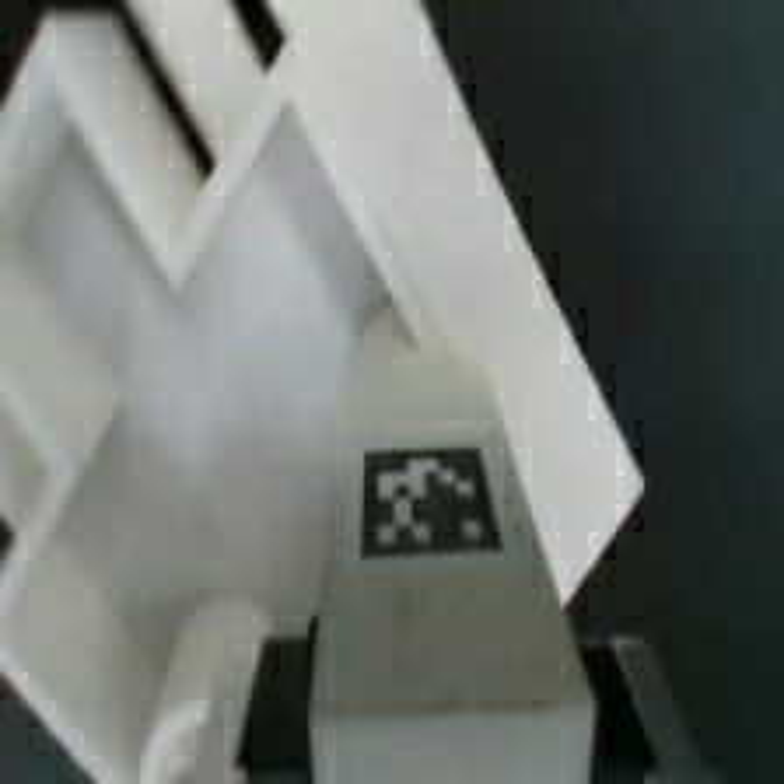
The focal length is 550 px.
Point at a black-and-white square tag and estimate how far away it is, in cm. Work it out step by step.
Position in the image: (414, 502)
Edges: (366, 505), (488, 498)
Size in pixels = sqrt((488 - 366)^2 + (505 - 498)^2) = 122 px
True size: about 1.8 cm
Distance from the camera = focal length * true size / size in pixels = 550 * 1.8 / 122 = 8.1 cm
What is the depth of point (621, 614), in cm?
16.4
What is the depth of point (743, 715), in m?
0.174
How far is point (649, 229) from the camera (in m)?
0.141
